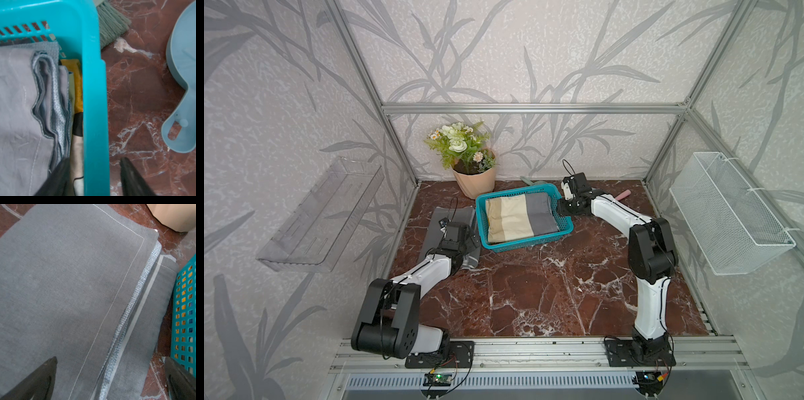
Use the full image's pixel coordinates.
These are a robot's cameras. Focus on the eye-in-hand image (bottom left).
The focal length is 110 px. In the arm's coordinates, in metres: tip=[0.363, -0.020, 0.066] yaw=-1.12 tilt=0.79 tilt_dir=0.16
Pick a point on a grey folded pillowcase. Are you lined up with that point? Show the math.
Grey folded pillowcase: pixel (55, 289)
Spot straight below the gripper: (101, 356)
Offset right in the image ≈ -0.058 m
Offset up in the image ≈ 0.071 m
Image right, in the arm's axes = (cos(yaw), sin(yaw)) = (cos(-1.12), sin(-1.12)) = (0.436, -0.900)
Image up, in the arm's axes = (-sin(yaw), cos(yaw)) = (0.900, 0.436)
Move = offset right × image right + offset up × image up = -0.058 × (0.436, -0.900) + 0.071 × (0.900, 0.436) = (0.039, 0.083) m
New position = tip + move = (0.363, -0.020) + (0.039, 0.083) = (0.402, 0.063) m
Distance to move = √(0.039² + 0.083²) = 0.092 m
Lined up (within 0.02 m)? 0.092 ≥ 0.02, so no
